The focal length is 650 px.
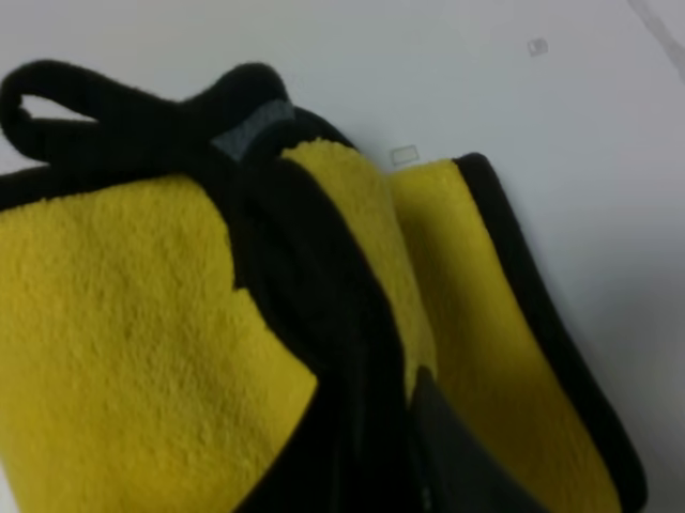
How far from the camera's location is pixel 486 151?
21.6cm

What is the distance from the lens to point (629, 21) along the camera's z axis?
0.225 metres

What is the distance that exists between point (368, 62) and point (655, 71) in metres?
0.097

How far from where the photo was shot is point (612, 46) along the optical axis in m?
0.224

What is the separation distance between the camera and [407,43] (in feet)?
0.735

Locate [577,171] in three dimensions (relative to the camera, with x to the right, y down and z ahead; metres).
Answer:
(0.078, -0.027, 0.216)

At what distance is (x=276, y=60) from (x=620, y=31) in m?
0.118

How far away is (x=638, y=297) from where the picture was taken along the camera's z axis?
0.684ft

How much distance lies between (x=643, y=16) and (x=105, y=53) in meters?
0.181

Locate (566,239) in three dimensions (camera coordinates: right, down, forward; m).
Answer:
(0.073, -0.004, 0.211)

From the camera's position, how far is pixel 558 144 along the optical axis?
0.218m

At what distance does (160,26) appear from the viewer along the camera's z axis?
0.215m

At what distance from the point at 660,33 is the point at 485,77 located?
62mm

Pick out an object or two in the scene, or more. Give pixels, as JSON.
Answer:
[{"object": "yellow cloth", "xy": [118, 321]}]

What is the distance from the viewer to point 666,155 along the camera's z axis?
21.7 cm
